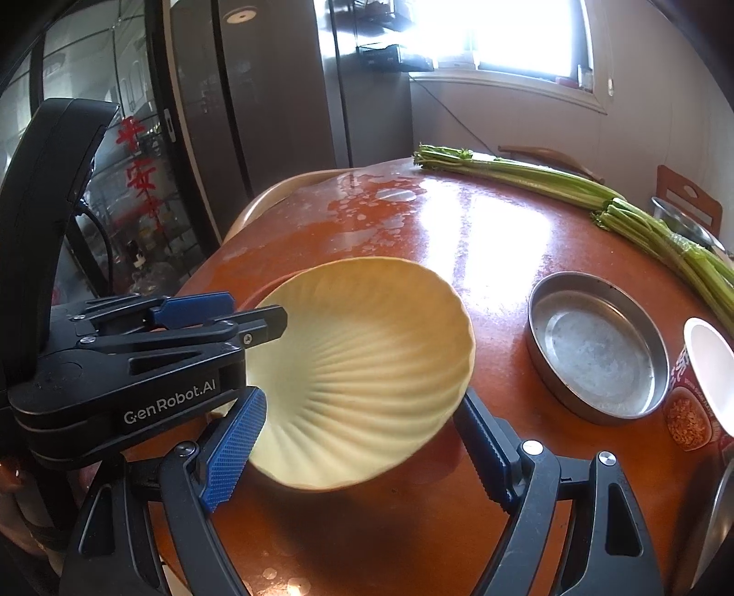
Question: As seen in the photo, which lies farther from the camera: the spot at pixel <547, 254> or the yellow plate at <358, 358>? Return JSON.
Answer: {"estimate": "spot at pixel <547, 254>"}

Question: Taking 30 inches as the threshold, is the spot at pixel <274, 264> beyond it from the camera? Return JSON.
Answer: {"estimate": false}

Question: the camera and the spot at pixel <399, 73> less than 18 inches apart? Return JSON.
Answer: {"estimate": false}

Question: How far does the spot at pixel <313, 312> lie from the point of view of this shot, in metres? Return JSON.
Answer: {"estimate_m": 0.183}

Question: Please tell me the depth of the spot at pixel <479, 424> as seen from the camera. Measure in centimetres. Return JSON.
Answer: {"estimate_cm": 8.6}

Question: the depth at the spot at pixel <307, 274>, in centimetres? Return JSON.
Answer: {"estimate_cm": 19.1}

